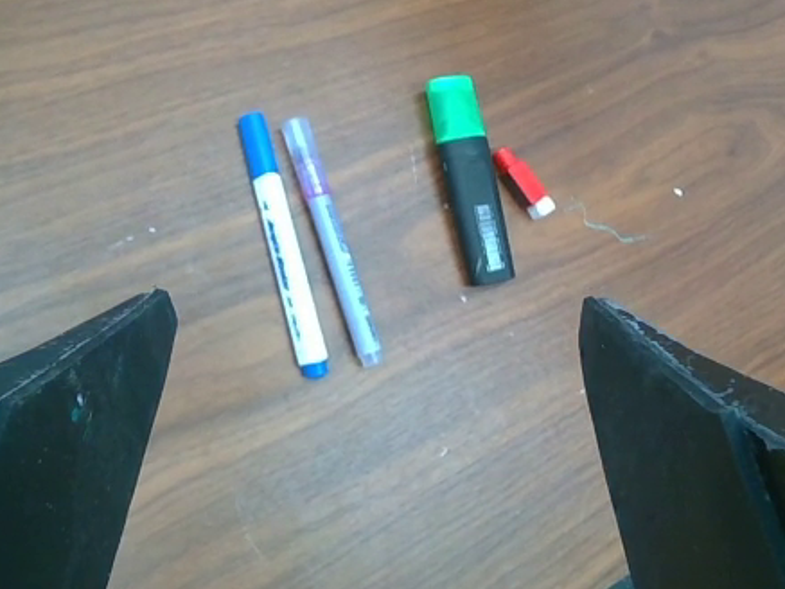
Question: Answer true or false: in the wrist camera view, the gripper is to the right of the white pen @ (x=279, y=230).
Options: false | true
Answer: true

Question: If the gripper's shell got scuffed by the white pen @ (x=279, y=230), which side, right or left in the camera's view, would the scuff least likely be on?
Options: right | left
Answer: right

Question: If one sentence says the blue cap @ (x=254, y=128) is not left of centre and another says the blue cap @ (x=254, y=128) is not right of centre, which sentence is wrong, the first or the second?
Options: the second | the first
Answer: the first

